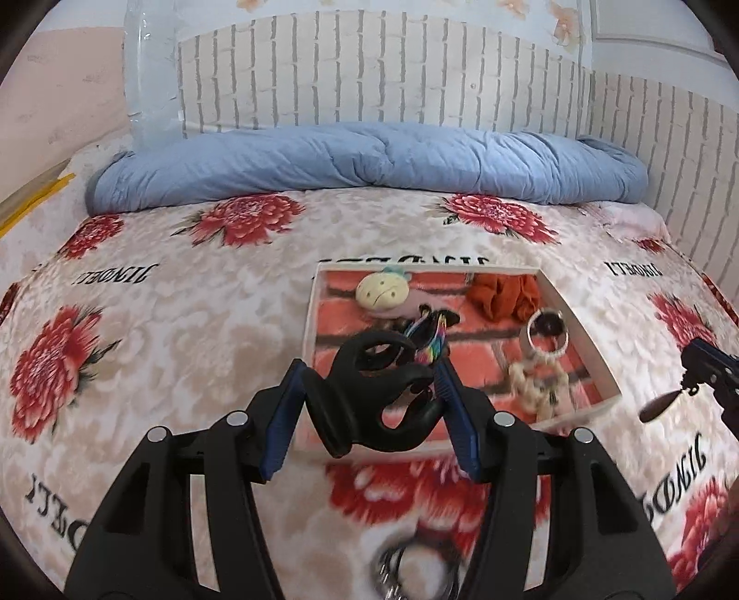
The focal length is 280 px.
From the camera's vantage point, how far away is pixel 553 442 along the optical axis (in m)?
0.063

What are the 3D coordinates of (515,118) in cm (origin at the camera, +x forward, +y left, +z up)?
(93.6, -62.4, 74.9)

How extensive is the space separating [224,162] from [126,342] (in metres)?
0.544

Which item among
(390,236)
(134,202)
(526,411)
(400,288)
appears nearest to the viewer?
(526,411)

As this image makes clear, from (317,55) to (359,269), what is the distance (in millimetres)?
945

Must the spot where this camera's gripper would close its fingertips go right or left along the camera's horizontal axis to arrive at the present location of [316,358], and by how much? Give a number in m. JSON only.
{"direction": "left", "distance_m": 0.054}

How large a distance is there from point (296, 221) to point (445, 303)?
0.342 m

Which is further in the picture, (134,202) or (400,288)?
(134,202)

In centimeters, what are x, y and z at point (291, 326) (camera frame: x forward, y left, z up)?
(31.8, 8.9, -3.7)

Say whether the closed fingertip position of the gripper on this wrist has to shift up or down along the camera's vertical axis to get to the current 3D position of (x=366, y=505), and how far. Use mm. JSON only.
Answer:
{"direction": "down", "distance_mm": 126}

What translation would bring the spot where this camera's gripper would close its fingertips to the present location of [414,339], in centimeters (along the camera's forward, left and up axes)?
(13.6, -4.3, -0.9)

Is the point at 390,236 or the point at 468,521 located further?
the point at 390,236

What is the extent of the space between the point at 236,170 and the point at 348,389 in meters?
0.713

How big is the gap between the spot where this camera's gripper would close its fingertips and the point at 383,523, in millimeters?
140

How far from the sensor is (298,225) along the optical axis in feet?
1.723

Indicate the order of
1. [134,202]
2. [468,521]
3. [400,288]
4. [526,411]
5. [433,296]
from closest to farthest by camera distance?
[468,521], [526,411], [400,288], [433,296], [134,202]

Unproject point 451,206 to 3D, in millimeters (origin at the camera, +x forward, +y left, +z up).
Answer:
(634, -195, 207)

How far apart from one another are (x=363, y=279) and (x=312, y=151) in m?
0.469

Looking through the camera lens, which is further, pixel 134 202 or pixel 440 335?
pixel 134 202

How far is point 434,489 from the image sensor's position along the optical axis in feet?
0.603

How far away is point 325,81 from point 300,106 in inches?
5.40

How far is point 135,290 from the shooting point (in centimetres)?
35.3

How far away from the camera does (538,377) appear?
25.0cm

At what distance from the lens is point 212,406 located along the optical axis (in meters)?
0.226

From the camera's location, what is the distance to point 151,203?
2.052 ft

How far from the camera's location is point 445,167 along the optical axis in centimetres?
66.2

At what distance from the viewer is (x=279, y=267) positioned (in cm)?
41.1
